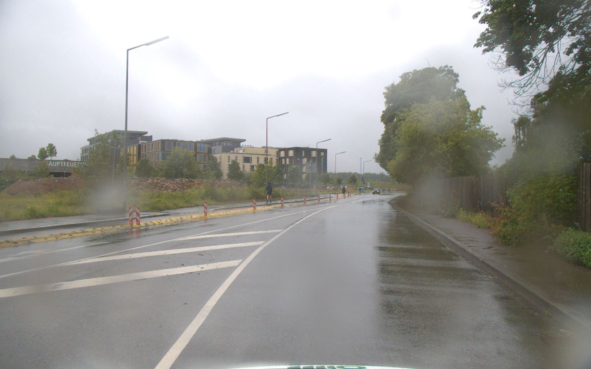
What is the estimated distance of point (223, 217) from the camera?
81.3 ft

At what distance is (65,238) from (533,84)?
71.5 ft

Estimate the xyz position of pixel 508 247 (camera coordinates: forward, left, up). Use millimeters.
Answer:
(12351, -5181, -1563)

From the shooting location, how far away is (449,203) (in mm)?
25833

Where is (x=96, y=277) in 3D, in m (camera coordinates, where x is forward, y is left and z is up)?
(8.01, 3.28, -1.47)

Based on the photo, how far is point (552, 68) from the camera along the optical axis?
25376 millimetres

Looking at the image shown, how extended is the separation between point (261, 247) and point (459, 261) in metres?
4.62

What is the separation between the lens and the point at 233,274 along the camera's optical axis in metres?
8.36

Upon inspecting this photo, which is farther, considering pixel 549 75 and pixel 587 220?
pixel 549 75

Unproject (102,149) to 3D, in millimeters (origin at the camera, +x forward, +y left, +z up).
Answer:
(38625, 15407, 2399)

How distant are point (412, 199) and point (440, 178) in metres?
15.4

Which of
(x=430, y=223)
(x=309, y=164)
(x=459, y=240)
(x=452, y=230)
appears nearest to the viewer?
(x=459, y=240)

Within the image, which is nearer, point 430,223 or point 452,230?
point 452,230

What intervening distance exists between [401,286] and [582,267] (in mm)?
4144

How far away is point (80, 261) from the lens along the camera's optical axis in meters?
9.43

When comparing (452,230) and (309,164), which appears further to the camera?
(309,164)

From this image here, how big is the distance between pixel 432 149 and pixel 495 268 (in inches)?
1189

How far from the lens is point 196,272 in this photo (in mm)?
8705

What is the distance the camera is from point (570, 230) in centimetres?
1092

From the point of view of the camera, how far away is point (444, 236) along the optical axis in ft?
52.1

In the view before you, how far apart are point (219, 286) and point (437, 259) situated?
5.38 metres

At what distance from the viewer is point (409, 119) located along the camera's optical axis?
1514 inches

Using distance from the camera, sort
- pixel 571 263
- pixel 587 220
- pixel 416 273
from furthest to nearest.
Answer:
pixel 587 220, pixel 571 263, pixel 416 273
